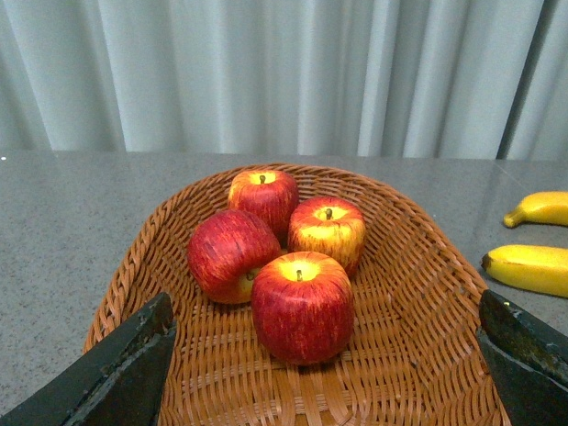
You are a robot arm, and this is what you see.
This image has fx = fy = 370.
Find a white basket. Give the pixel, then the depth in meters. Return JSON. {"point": null, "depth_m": null}
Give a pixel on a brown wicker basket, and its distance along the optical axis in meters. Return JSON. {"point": [424, 224], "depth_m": 0.30}
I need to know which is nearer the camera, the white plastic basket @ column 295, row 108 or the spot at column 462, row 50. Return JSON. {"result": null}
